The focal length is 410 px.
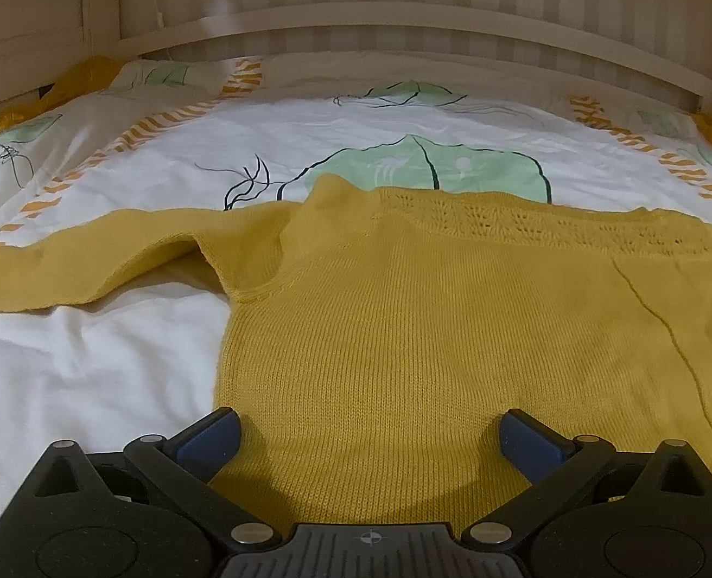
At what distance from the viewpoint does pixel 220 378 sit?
13.1 cm

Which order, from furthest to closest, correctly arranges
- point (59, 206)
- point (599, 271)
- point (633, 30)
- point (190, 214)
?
point (633, 30) → point (59, 206) → point (190, 214) → point (599, 271)

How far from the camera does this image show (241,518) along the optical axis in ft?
0.199

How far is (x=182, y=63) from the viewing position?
844mm

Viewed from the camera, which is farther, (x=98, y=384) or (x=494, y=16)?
(x=494, y=16)

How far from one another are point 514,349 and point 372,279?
2.82 inches

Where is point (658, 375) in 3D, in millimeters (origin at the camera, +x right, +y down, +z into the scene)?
(117, 31, 121)

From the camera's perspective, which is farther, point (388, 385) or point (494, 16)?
point (494, 16)

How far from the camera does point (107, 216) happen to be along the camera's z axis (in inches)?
9.66

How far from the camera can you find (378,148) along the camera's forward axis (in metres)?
0.403

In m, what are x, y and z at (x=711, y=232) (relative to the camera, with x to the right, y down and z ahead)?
(0.287, -0.054, 0.231)

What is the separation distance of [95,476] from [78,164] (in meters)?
0.543

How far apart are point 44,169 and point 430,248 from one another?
1.711 feet

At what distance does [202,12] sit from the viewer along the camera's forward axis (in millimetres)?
850

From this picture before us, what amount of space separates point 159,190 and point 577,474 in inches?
13.57

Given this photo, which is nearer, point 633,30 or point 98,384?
point 98,384

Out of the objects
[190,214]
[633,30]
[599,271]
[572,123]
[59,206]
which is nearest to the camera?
[599,271]

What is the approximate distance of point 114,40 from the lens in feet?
2.794

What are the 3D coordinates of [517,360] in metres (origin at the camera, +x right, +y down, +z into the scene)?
(0.058, 0.025, 0.135)

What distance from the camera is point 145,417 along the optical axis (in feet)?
0.387

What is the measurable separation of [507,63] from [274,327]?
0.988 m

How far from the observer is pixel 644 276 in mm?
177

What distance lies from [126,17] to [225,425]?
50.99 inches
